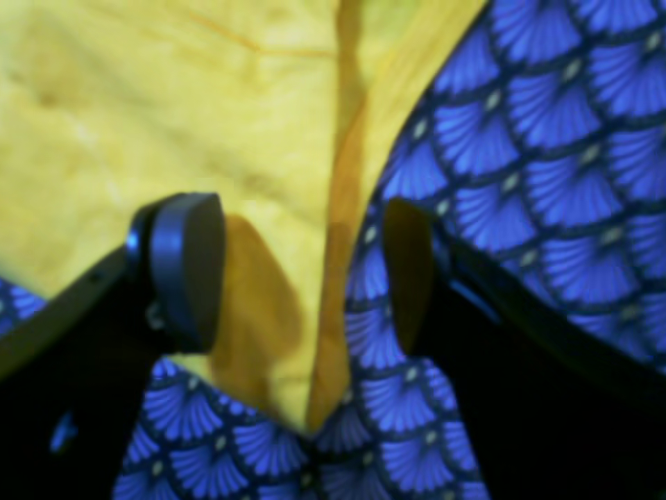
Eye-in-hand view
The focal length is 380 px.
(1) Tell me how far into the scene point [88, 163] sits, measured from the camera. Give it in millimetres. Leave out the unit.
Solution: 123
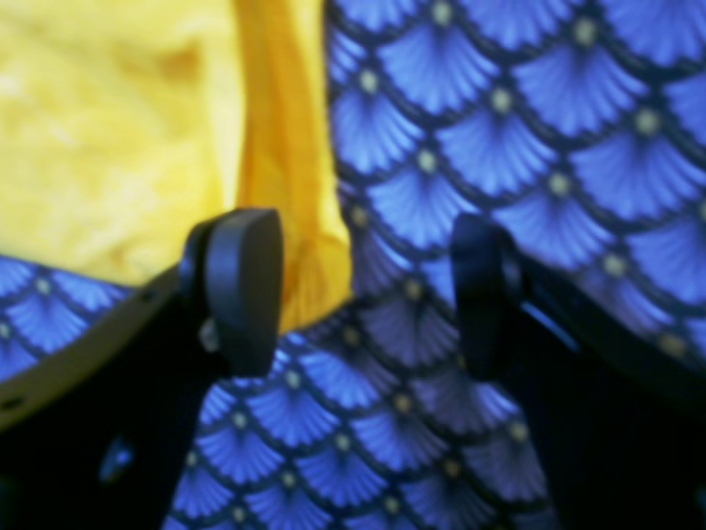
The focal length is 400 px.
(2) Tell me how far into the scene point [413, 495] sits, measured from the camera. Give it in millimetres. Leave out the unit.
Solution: 144
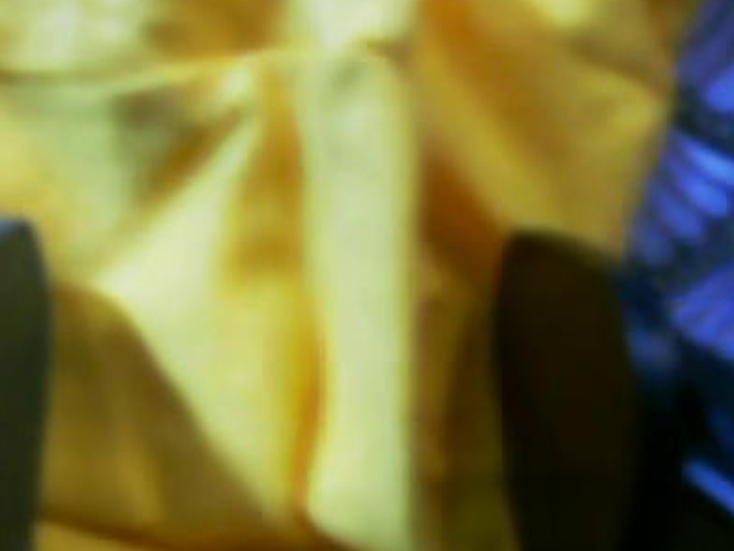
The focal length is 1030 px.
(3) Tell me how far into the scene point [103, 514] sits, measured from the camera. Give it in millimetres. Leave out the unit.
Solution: 108
